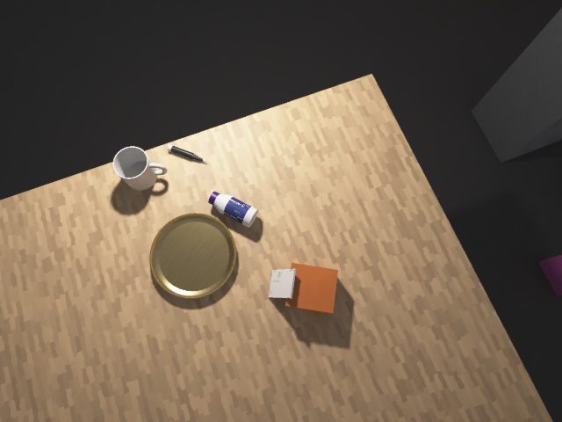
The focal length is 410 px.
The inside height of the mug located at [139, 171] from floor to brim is 7.1 cm.
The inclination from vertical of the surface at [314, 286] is 90°.
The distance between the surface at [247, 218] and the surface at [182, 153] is 22.5 cm.
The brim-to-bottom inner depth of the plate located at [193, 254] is 1.3 cm.
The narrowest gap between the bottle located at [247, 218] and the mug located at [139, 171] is 11.3 cm.
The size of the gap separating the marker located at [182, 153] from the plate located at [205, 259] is 12.6 cm.
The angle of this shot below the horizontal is 74°.
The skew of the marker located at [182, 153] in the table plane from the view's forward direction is 70°.
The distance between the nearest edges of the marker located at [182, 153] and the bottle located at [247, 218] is 8.2 cm.
